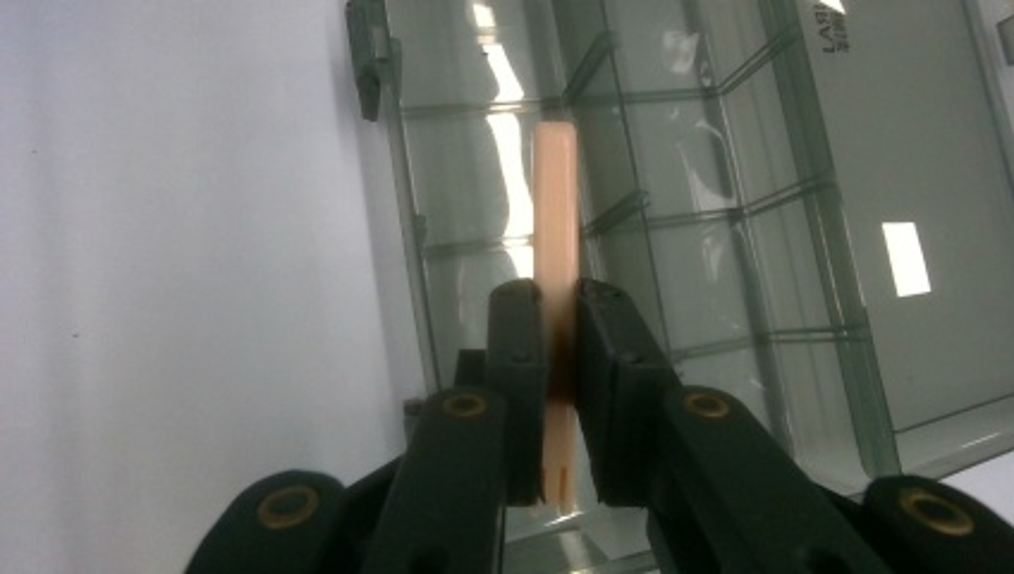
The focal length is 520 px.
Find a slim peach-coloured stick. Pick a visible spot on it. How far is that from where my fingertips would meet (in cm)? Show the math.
Where the fingertips would meet: at (547, 317), depth ≈ 11.2 cm
Slim peach-coloured stick: at (553, 161), depth ≈ 8.7 cm
Forward = object depth - fingertip depth = 8.7 - 11.2 = -2.5 cm
Right of the fingertips ≈ -0.1 cm
Down from the fingertips ≈ -2.8 cm
Straight-line distance = √(forward² + right² + down²) = √((-2.5)² + (-0.1)² + (-2.8)²) = 3.8 cm
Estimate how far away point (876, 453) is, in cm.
15.7
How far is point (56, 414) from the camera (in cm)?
14.8
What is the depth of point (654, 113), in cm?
19.2
